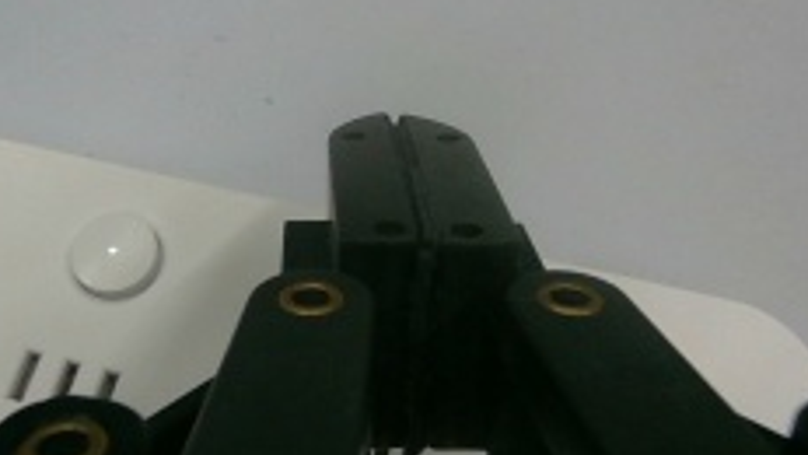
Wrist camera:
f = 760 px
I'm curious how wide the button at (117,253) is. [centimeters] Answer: 1.4 centimeters
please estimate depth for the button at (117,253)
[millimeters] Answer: 123 millimeters
